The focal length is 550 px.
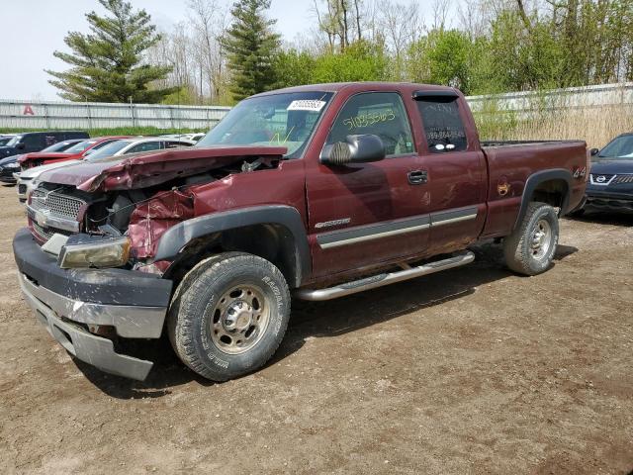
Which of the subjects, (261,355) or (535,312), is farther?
(535,312)

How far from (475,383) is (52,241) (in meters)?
2.90

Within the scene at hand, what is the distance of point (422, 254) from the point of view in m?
4.73

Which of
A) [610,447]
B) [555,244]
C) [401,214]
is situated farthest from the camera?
[555,244]

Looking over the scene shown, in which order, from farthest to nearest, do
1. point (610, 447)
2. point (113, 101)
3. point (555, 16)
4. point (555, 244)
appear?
point (113, 101)
point (555, 16)
point (555, 244)
point (610, 447)

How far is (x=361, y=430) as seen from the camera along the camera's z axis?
3000mm

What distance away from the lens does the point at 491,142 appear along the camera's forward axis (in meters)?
6.53

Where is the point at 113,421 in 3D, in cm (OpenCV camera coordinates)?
(-117, 106, 316)

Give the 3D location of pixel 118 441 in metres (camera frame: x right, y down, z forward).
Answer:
(-1.07, 1.10, 2.95)

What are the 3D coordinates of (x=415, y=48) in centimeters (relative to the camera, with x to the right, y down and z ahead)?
(768, -1456, 4238)

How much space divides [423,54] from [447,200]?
40.0 metres

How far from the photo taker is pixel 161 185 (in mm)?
3451

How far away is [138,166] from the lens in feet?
10.4

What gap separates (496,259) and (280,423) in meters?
4.38

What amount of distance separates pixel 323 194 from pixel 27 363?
2457 millimetres

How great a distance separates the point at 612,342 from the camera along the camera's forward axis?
163 inches

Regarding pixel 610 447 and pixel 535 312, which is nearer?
pixel 610 447

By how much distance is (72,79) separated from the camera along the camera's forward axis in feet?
142

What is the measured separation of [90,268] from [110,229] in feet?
0.98

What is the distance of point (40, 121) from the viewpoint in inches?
1305

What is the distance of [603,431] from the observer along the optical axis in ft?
9.70

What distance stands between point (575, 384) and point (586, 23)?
27.1m
